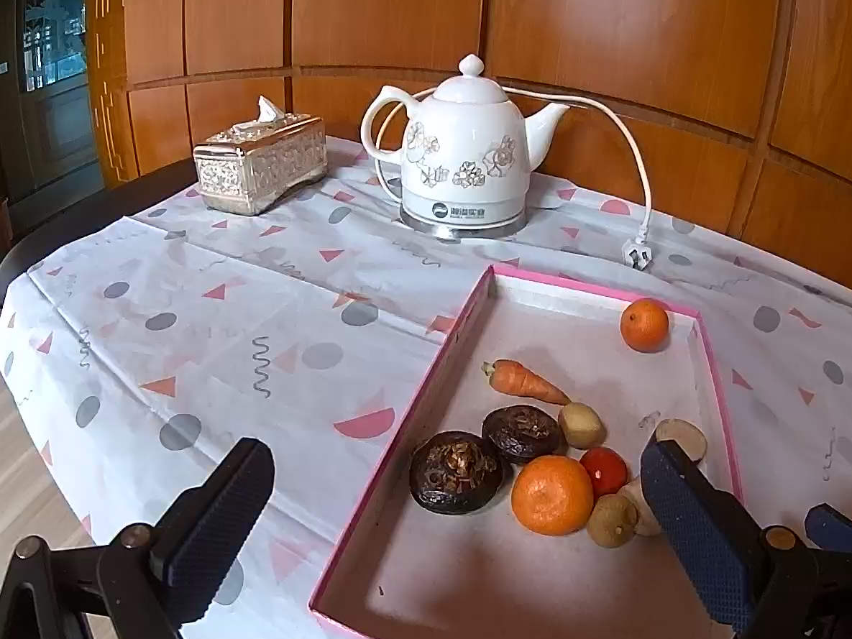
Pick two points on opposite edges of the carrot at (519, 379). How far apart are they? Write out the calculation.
Real size ≈ 4.8 cm
Edge pixels: (485, 372), (558, 387)
Size in the image = √((558 − 485)² + (387 − 372)²) = 75 px
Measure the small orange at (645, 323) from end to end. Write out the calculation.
Real size ≈ 4.2 cm
Edge pixels: (645, 297), (645, 353)
Size in the image = 353 − 297 = 56 px
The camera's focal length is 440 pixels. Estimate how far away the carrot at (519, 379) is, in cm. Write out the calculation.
Distance = focal length × real size / size in the image = 440 × 4.8 / 75 = 28.2 cm
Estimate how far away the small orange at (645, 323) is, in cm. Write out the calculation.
Distance = focal length × real size / size in the image = 440 × 4.2 / 56 = 33.0 cm
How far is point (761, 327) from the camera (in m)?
0.371
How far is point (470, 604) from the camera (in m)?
0.168
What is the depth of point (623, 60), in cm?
45.5
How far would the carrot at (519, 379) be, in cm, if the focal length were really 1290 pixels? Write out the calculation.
Distance = focal length × real size / size in the image = 1290 × 4.8 / 75 = 82.6 cm
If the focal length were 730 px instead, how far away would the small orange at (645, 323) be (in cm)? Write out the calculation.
Distance = focal length × real size / size in the image = 730 × 4.2 / 56 = 54.8 cm
